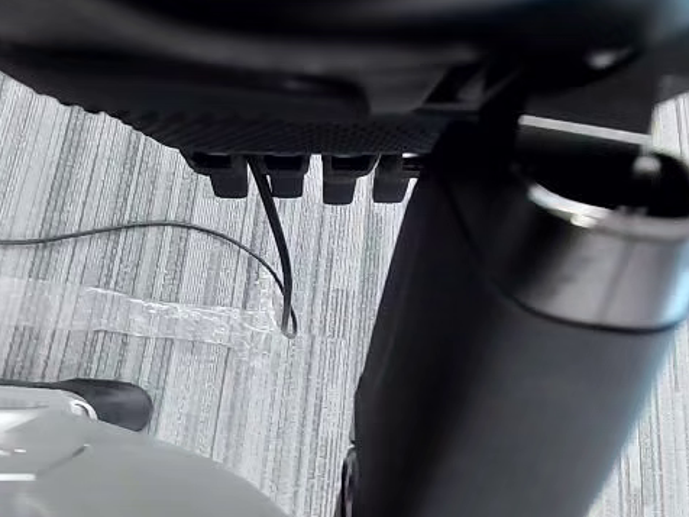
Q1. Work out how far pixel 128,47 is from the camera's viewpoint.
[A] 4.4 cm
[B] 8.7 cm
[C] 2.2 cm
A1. [A] 4.4 cm

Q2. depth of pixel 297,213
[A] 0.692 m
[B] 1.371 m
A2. [A] 0.692 m

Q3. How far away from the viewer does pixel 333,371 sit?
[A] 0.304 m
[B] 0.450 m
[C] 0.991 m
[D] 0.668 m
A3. [D] 0.668 m

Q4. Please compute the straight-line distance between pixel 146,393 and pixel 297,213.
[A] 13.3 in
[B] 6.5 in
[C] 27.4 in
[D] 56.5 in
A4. [A] 13.3 in

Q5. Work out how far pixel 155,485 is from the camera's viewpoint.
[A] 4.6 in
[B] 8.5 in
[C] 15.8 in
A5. [A] 4.6 in

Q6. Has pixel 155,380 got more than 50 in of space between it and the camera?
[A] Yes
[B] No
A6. [B] No

